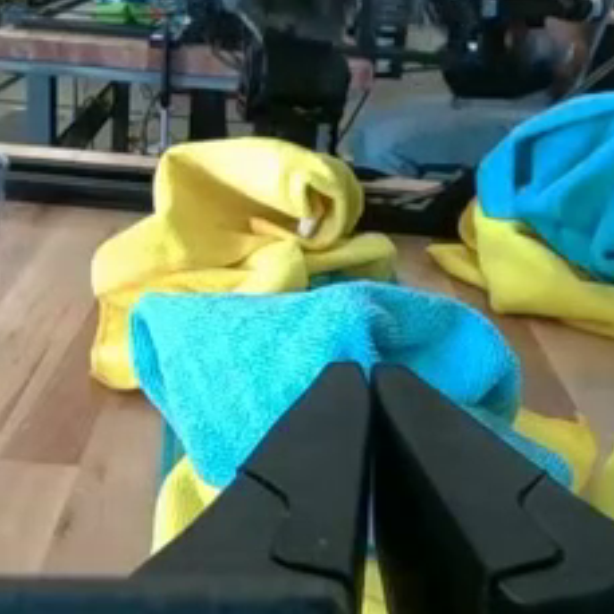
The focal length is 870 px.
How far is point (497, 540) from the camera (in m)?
0.064
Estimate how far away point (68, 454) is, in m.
0.411
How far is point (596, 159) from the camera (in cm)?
61.1
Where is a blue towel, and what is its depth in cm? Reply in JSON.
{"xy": [596, 172], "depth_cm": 61.1}
